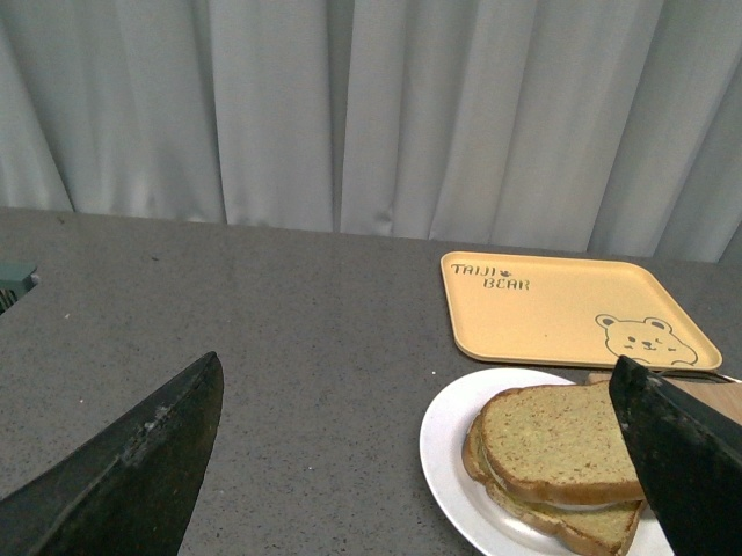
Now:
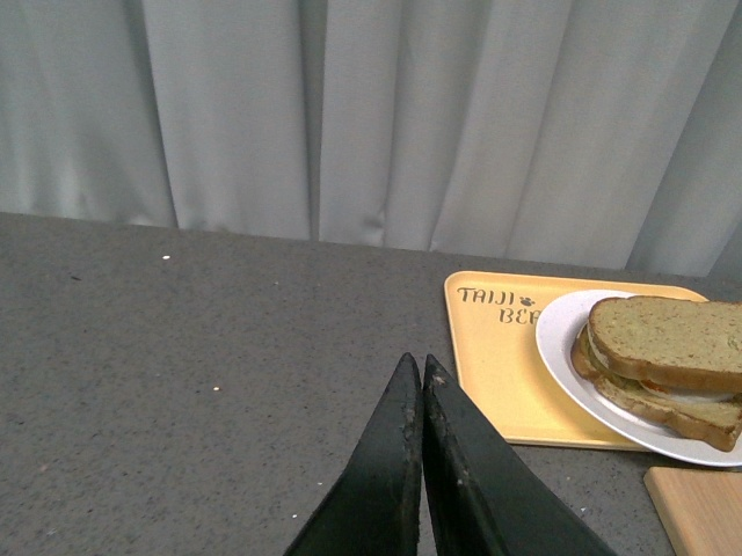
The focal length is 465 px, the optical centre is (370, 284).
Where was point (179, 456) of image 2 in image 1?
[253, 370]
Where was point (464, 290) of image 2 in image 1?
[456, 265]
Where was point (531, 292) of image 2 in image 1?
[509, 267]
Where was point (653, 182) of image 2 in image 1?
[601, 179]
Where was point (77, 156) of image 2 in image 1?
[151, 168]
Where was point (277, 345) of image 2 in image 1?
[315, 303]
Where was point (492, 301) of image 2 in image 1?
[478, 273]
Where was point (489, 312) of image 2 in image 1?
[476, 281]
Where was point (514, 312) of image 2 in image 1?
[495, 280]
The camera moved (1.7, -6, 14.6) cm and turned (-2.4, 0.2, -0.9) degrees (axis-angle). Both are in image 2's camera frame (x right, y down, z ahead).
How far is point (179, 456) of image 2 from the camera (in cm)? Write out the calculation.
Same point in image 1: (253, 370)
Lens distortion: small
With the camera's turn undone = (253, 370) rotated by (2.4, -0.2, 0.9) degrees = (251, 348)
Parallax in y = 348 - 456 = -108 px
Pixels from centre = 348 - 284 = 64 px
Depth = (focal length * move down - pixels from centre * move ahead) / parallax = (465 * (-6) - 64 * 14.6) / (-108) = (-2790 - 934.4) / (-108) = -3724.4 / (-108) = 34.5 cm
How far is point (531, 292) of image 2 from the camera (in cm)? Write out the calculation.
Same point in image 1: (509, 267)
Lens distortion: small
With the camera's turn undone = (509, 267) rotated by (2.4, -0.2, 0.9) degrees = (508, 250)
Parallax in y = 250 - 292 = -42 px
Pixels from centre = 250 - 284 = -34 px
Depth = (focal length * move down - pixels from centre * move ahead) / parallax = (465 * (-6) - (-34) * 14.6) / (-42) = (-2790 - (-496.4)) / (-42) = -2293.6 / (-42) = 54.6 cm
